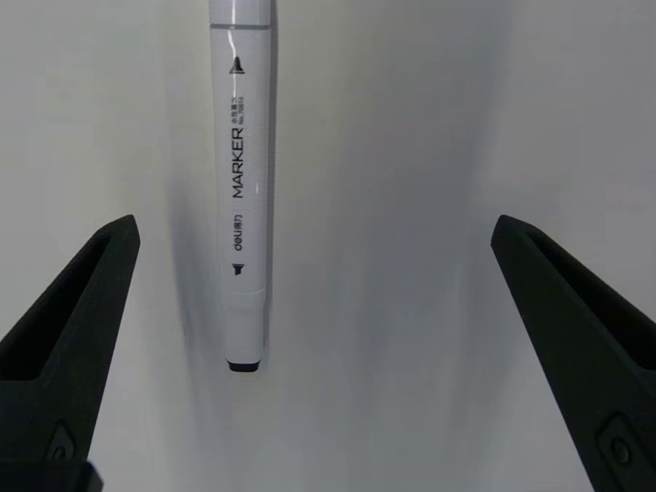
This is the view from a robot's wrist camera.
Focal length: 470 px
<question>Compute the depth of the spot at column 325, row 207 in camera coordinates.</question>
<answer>15.8 cm</answer>
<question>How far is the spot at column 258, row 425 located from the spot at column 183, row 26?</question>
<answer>16.0 cm</answer>
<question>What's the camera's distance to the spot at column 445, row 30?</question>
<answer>13.5 cm</answer>
